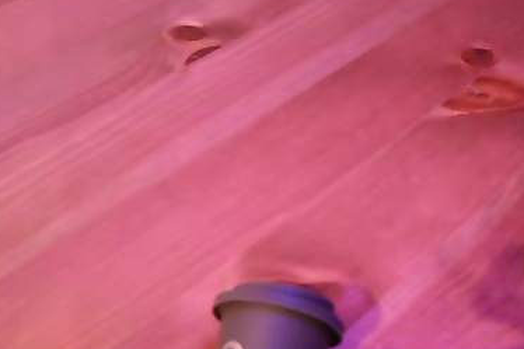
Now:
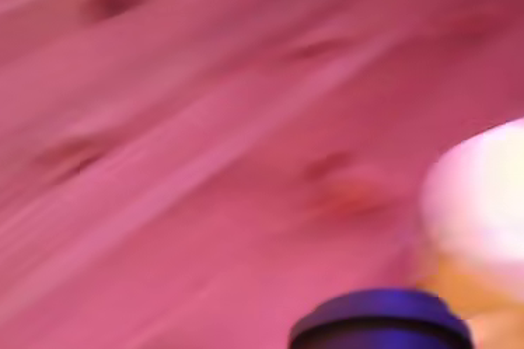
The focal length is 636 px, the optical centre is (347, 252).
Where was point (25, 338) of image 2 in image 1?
[142, 219]
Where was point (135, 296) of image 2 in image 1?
[257, 185]
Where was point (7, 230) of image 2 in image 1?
[130, 110]
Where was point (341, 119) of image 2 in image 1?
[495, 10]
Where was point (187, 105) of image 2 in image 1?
out of view
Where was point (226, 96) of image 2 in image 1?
out of view
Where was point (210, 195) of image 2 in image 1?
[343, 85]
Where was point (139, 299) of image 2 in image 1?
[261, 188]
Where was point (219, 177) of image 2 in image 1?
[353, 66]
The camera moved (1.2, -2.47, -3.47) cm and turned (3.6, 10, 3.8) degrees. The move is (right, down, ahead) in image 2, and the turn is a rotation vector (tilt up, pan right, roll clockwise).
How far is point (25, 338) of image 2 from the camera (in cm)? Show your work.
Same point in image 1: (142, 219)
Lens distortion: small
With the camera's turn undone = (142, 219) rotated by (-3.6, -10, -3.8) degrees = (10, 277)
Disparity in y = 277 - 338 = -61 px
Pixels from centre = 277 - 252 = 25 px
Depth = (focal length * move down - pixels from centre * move ahead) / disparity = (636 * (-2.47) - 25 * (-3.47)) / (-61) = (-1570.92 - (-86.75)) / (-61) = -1484.17 / (-61) = 24.3 cm
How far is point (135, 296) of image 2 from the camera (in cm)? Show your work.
Same point in image 1: (257, 185)
Lens distortion: small
With the camera's turn undone = (257, 185) rotated by (-3.6, -10, -3.8) degrees = (137, 233)
Disparity in y = 233 - 296 = -63 px
Pixels from centre = 233 - 252 = -19 px
Depth = (focal length * move down - pixels from centre * move ahead) / disparity = (636 * (-2.47) - (-19) * (-3.47)) / (-63) = (-1570.92 - 65.93) / (-63) = -1636.85 / (-63) = 26.0 cm
